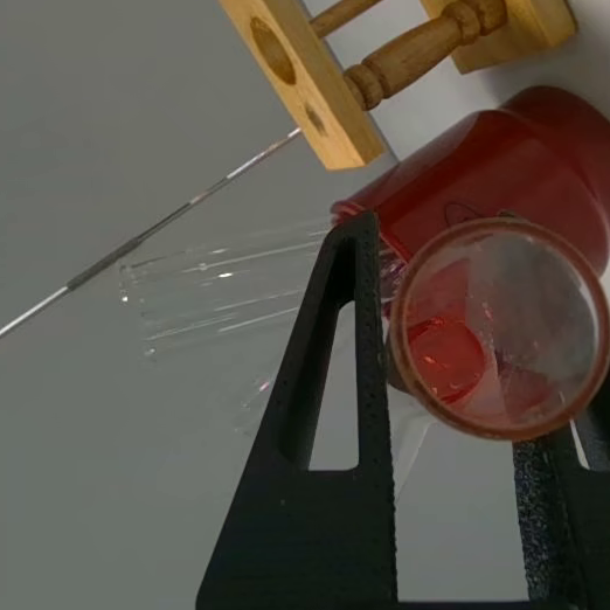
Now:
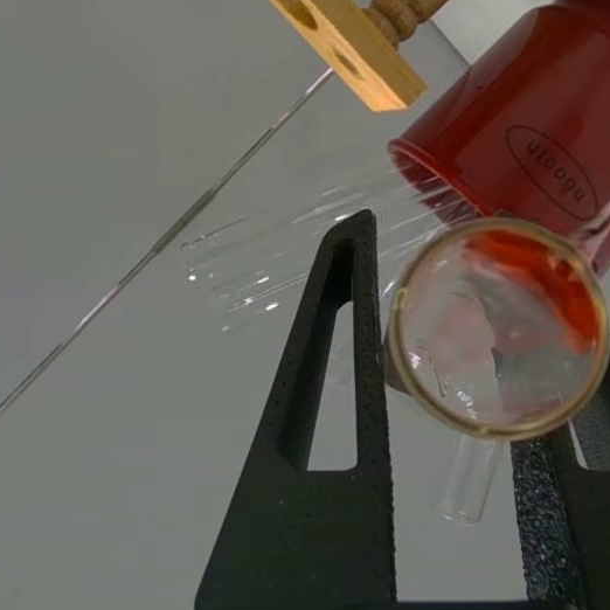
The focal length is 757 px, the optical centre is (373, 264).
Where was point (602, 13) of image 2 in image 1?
[538, 123]
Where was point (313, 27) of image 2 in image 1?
[291, 82]
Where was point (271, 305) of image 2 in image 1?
[178, 361]
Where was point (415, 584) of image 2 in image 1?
out of view
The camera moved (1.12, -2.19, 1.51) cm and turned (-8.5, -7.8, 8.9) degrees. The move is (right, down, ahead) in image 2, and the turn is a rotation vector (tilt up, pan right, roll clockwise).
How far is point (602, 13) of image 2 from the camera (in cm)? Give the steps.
Same point in image 1: (538, 123)
Lens distortion: small
With the camera's turn undone = (538, 123) rotated by (8.5, 7.8, -8.9) degrees = (624, -40)
Shift in y = -40 - 13 = -53 px
Pixels from centre = -40 - 264 = -304 px
Depth = (focal length * move down - pixels from centre * move ahead) / shift = (757 * (-2.19) - (-304) * 1.51) / (-53) = (-1657.83 - (-459.04)) / (-53) = -1198.79 / (-53) = 22.6 cm
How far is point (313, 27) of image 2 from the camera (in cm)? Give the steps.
Same point in image 1: (291, 82)
Lens distortion: small
With the camera's turn undone = (291, 82) rotated by (8.5, 7.8, -8.9) degrees = (356, -32)
Shift in y = -32 - 27 = -59 px
Pixels from centre = -32 - 264 = -296 px
Depth = (focal length * move down - pixels from centre * move ahead) / shift = (757 * (-2.19) - (-296) * 1.51) / (-59) = (-1657.83 - (-446.96)) / (-59) = -1210.87 / (-59) = 20.5 cm
